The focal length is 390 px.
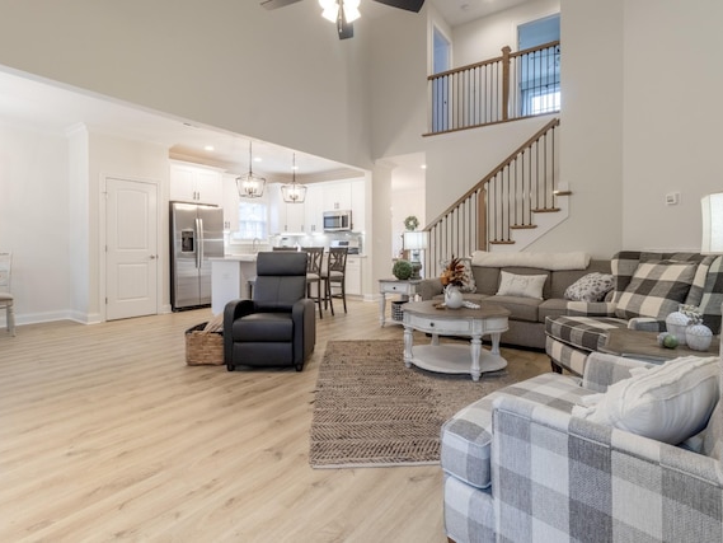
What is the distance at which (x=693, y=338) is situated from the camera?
186 centimetres

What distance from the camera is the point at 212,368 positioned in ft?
11.1

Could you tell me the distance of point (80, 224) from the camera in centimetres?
557

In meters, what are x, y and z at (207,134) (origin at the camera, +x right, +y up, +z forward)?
(-2.29, 2.04, 5.82)

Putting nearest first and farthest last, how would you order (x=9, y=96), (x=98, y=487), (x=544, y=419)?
1. (x=544, y=419)
2. (x=98, y=487)
3. (x=9, y=96)

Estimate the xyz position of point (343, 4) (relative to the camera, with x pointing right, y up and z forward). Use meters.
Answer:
(-0.15, 2.17, 3.21)

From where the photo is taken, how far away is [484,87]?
277 inches

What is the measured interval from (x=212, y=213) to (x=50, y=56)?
384 centimetres

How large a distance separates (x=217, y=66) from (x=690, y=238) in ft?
16.3

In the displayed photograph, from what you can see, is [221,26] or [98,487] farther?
[221,26]

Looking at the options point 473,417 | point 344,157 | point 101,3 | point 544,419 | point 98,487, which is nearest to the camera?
point 544,419

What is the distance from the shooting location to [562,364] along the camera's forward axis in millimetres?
2852

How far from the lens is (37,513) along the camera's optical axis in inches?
60.9

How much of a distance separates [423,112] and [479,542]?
6.44 meters

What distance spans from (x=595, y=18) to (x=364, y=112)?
3516 mm

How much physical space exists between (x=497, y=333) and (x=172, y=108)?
3.75 m

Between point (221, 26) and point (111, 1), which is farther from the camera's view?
point (221, 26)

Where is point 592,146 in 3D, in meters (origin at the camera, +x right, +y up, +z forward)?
(2.65, 1.42, 4.57)

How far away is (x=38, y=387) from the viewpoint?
2.94 metres

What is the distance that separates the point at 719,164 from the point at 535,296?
184 cm

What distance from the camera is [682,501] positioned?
0.79 metres

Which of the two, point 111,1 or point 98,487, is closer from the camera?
point 98,487

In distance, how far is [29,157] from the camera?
17.6 feet
